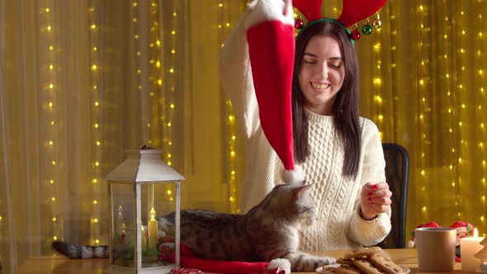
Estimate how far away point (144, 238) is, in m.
2.043
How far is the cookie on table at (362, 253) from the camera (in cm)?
206.3
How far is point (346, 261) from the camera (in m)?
2.070
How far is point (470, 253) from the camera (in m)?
2.157
